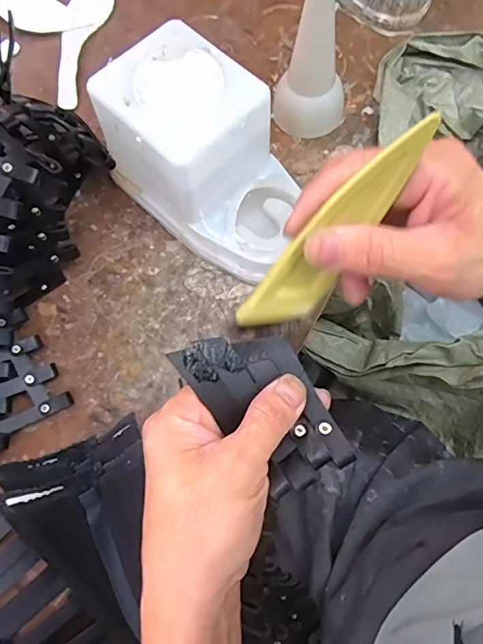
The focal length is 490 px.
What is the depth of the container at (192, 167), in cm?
41.2
